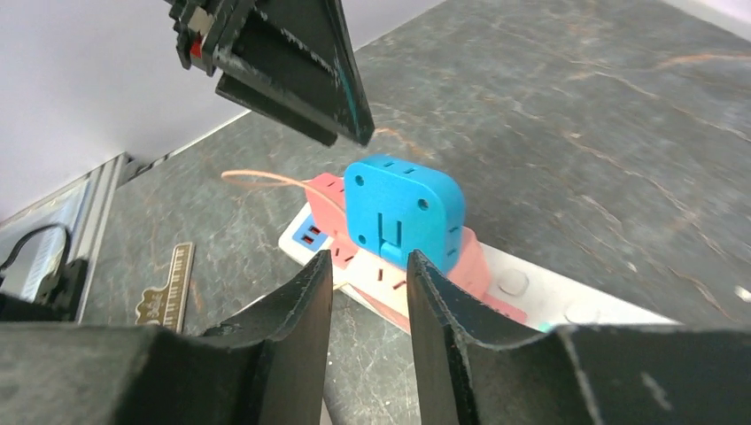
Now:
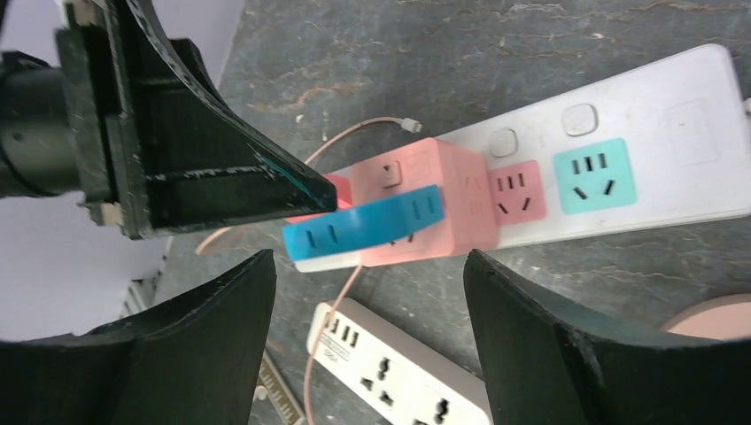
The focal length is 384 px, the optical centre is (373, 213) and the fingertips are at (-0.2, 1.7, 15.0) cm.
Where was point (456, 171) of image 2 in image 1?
[468, 269]
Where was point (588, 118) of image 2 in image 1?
[588, 316]
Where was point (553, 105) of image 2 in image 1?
[571, 287]
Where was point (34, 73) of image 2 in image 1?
out of view
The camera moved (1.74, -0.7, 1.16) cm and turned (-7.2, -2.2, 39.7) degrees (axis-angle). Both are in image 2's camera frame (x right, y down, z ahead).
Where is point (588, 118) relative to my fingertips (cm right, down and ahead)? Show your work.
Same point in image 1: (588, 316)
Lens distortion: small
Corrected for the turn = (588, 316) rotated by (7.2, 2.2, -39.7) degrees = (607, 103)
Parallax in x = 607 − 588 = 19 px
Pixels from centre = 607 − 373 = 234 px
Depth = (focal length × move right − pixels from centre × move ahead) / parallax = (384 × 1.74 − 234 × 1.16) / 19 = (668.16 − 271.44) / 19 = 396.72 / 19 = 20.9 cm
Right of the camera ≈ 11.8 cm
Down from the camera ≈ -5.3 cm
Offset = (right, down, depth) − fingertips = (11.8, -5.3, 20.9) − (-0.2, 1.7, 15.0) = (12.0, -7.0, 5.9) cm
Between the fingers? no
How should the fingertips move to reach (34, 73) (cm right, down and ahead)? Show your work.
Same point in image 1: out of view, so can't triangulate
Depth ≈ 16.3 cm
Right of the camera ≈ -14.6 cm
Down from the camera ≈ -6.0 cm
Offset = (right, down, depth) − fingertips = (-14.6, -6.0, 16.3) − (-0.2, 1.7, 15.0) = (-14.4, -7.7, 1.3) cm
Between the fingers? no
